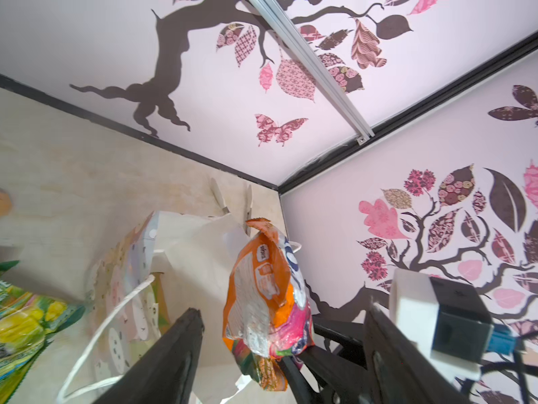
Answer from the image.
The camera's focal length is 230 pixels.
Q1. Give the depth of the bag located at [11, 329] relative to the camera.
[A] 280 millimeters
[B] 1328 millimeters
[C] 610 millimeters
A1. A

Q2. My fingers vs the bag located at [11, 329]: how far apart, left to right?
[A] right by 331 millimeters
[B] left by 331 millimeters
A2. B

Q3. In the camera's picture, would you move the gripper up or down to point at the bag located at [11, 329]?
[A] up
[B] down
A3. B

